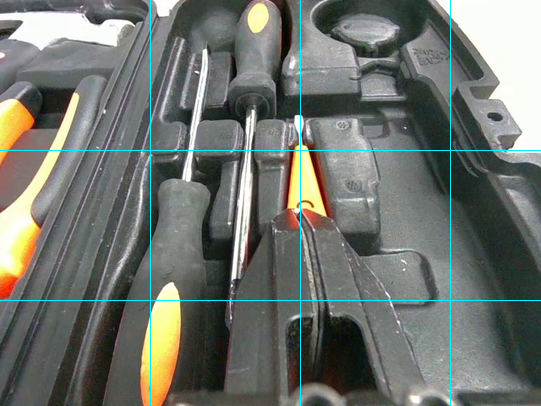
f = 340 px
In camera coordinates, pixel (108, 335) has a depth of 9 centimetres.
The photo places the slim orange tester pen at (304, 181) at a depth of 11 centimetres.
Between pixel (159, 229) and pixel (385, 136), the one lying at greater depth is pixel (385, 136).
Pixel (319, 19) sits 18 centimetres from the camera.
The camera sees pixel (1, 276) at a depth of 10 centimetres.
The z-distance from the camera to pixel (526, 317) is 9 centimetres.
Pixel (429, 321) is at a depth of 10 centimetres.
